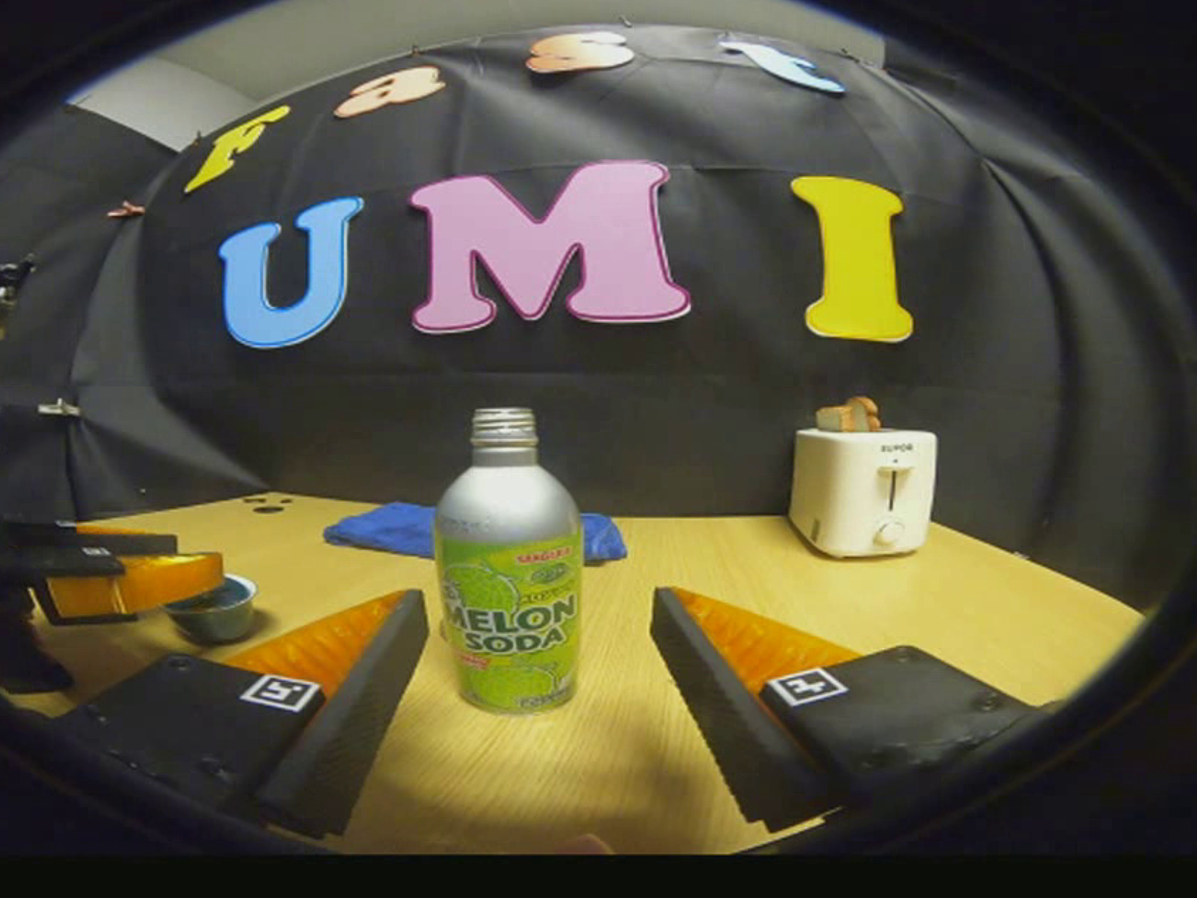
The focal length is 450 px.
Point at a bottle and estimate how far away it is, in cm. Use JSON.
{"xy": [509, 522], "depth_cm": 19.0}
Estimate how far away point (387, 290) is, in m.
0.629
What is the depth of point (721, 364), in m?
0.571
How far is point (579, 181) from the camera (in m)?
0.557
